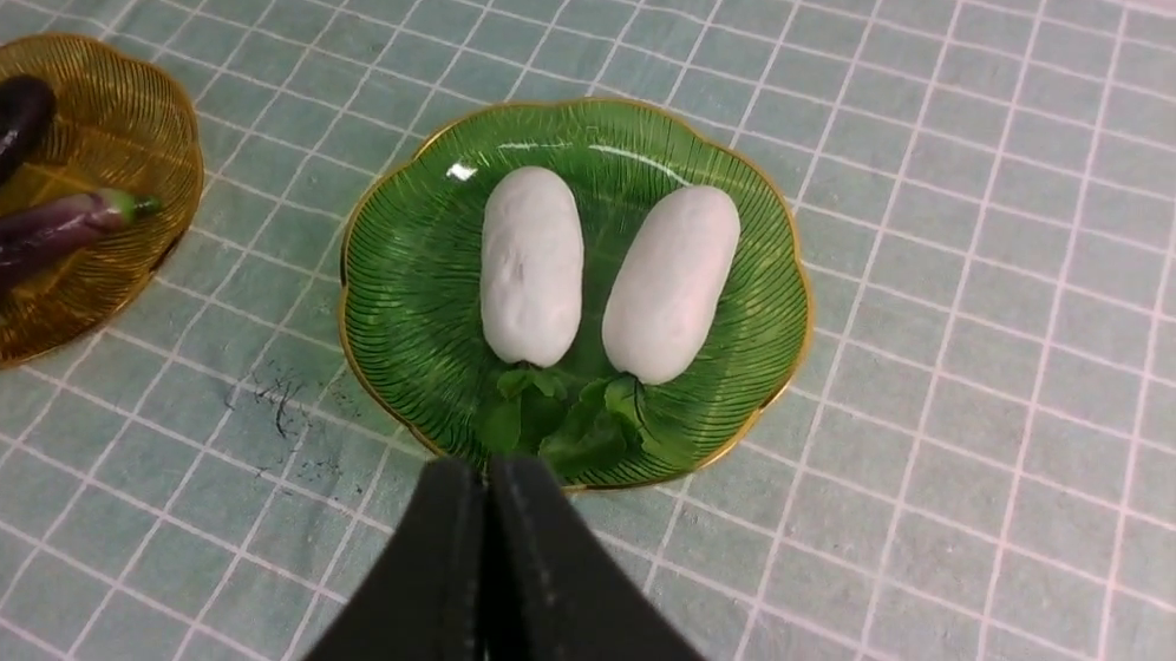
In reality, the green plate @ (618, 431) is 24.5 centimetres wide.
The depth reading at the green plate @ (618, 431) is 52.4 centimetres.
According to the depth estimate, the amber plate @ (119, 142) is 69.3 centimetres from the camera.
